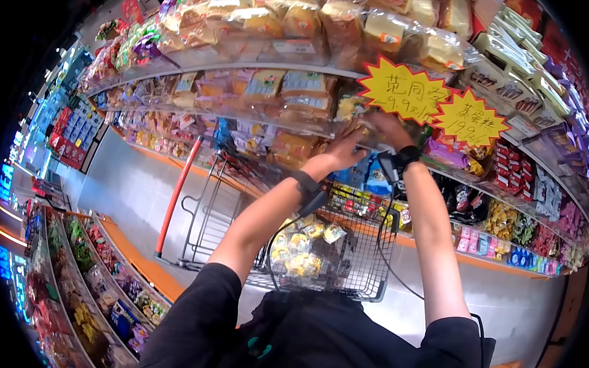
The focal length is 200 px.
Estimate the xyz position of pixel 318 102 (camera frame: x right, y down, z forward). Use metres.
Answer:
(0.058, -0.204, 0.471)

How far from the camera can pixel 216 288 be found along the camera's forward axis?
216mm

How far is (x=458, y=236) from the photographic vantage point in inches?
30.61

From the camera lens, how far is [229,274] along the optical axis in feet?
0.809

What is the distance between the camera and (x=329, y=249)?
152.5 cm

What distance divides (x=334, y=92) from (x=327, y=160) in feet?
0.681

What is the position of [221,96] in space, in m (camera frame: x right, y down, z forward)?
(-0.242, -0.293, 0.596)

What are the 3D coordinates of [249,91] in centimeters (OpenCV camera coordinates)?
(-12.7, -26.0, 51.4)

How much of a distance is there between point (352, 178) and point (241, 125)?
1.845ft

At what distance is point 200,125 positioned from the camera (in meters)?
1.011

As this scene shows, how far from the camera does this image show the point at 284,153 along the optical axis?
78.3cm

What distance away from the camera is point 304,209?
1.345 feet

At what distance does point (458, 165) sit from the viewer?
1.338 feet

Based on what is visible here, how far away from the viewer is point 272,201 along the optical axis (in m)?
0.357

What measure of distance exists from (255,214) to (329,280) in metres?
1.243

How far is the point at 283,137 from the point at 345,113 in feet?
1.087

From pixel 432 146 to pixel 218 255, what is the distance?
1.758 ft
